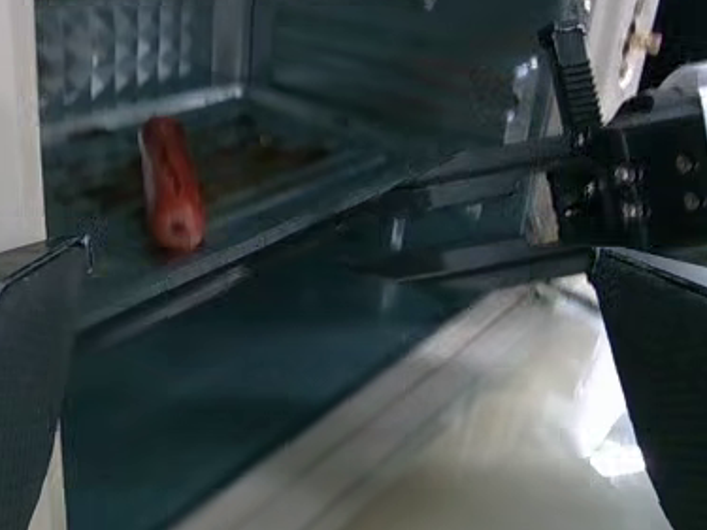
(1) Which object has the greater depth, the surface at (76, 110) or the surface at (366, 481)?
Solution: The surface at (76, 110)
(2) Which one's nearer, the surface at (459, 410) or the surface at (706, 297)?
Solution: The surface at (706, 297)
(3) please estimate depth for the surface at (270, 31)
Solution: Around 49 cm
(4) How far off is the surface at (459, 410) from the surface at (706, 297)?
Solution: Around 24 cm
